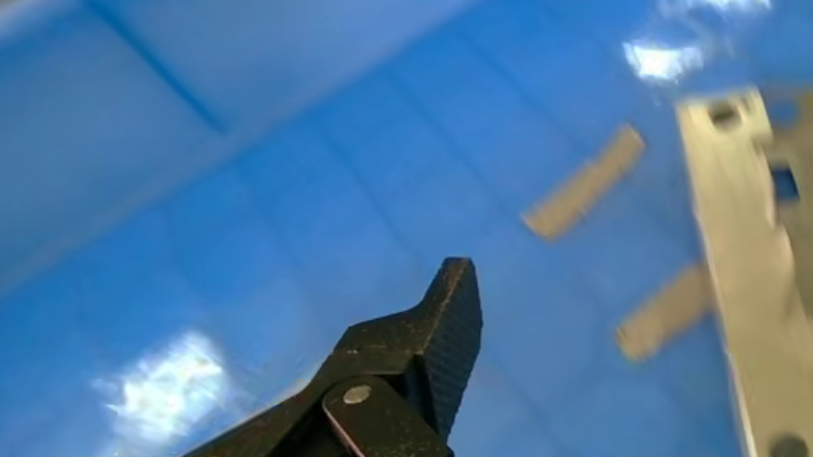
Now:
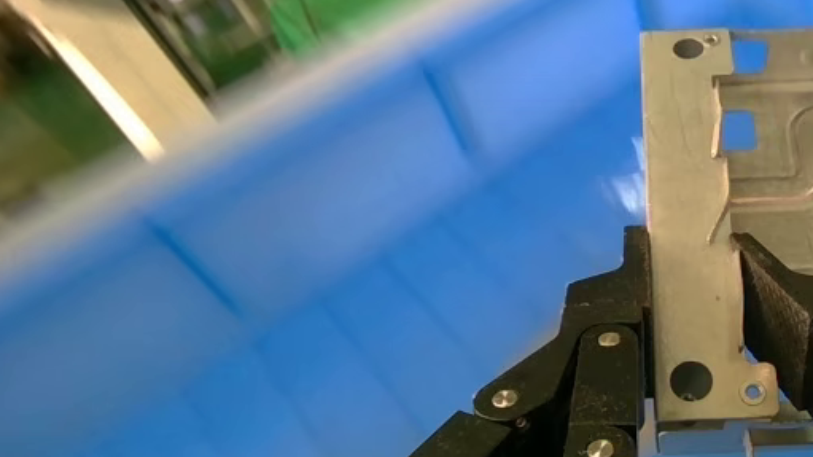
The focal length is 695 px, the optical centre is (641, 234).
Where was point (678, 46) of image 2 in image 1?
moved
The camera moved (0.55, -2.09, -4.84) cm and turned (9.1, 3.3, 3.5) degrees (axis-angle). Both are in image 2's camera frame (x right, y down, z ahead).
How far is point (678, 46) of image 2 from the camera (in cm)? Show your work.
Match in image 1: it moved, so can't triangulate
Depth by eye: about 17.8 cm
